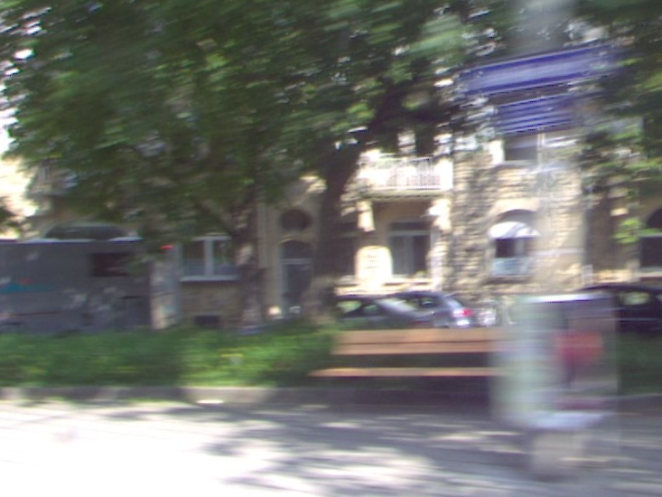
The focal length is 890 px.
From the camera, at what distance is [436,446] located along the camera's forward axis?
7.39 metres

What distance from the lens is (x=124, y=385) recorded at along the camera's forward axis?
1178cm

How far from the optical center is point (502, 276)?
92.8 ft

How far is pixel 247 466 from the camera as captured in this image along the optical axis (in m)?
7.17

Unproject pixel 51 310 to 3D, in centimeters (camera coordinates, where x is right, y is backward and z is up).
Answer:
(-556, -1964, -125)

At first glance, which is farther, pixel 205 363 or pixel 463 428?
pixel 205 363

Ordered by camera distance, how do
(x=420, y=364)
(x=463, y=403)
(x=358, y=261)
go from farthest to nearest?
(x=358, y=261)
(x=420, y=364)
(x=463, y=403)

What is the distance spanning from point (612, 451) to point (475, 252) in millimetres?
21897

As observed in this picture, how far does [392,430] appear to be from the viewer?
27.2ft

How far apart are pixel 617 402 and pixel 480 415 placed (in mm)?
1406

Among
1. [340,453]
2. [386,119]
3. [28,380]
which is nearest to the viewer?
[340,453]

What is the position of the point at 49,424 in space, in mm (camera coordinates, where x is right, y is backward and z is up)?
(-2863, -9930, -1778)

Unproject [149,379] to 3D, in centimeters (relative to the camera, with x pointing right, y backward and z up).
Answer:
(-221, -1174, -159)

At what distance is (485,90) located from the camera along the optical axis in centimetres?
631

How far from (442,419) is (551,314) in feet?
10.9

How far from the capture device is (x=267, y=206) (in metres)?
27.8

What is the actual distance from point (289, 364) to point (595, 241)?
59.7ft

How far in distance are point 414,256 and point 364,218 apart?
7.91 feet

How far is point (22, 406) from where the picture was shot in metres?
11.5

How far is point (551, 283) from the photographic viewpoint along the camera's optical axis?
5902 mm

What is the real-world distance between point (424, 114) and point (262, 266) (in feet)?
56.2

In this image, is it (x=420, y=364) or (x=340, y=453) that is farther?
(x=420, y=364)

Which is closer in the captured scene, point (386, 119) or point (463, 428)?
point (463, 428)
